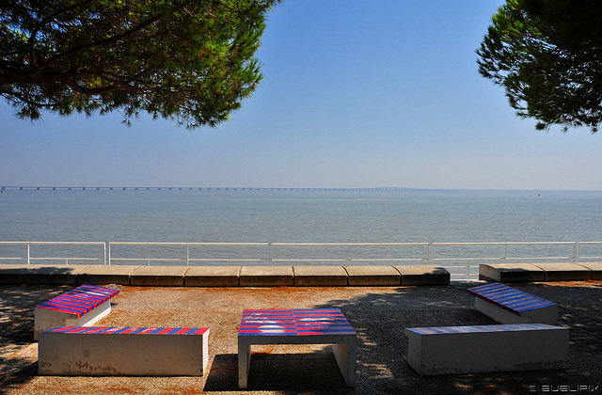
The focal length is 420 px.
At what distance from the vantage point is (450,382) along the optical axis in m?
4.60

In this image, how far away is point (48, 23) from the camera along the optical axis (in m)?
6.65

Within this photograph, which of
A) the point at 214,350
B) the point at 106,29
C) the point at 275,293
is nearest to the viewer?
the point at 214,350

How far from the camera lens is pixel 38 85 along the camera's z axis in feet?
27.6

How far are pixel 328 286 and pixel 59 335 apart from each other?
18.0 ft

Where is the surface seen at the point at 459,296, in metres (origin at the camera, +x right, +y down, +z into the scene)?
(3.19, 2.00, 8.41)

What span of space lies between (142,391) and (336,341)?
209 centimetres

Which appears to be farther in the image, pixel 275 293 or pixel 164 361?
pixel 275 293

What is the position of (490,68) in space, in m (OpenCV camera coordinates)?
(5.47, -3.73, 12.06)

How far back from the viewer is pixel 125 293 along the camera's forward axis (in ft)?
27.4

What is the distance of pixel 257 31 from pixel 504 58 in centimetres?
732

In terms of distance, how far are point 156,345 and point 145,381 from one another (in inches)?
15.0

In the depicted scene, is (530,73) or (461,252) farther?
(461,252)

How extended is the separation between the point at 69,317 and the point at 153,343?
1853mm

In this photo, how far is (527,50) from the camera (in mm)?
9375

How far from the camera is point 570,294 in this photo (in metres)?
8.50

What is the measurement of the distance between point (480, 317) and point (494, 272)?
3.16 meters

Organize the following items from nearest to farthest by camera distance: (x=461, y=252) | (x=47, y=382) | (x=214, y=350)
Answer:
(x=47, y=382), (x=214, y=350), (x=461, y=252)

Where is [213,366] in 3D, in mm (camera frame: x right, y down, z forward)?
(-1053, 2021, 5004)

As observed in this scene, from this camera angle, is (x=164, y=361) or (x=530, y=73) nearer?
(x=164, y=361)

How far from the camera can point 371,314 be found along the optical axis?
23.3 feet

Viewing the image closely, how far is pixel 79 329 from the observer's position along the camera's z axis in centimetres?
493

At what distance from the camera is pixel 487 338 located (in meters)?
4.78
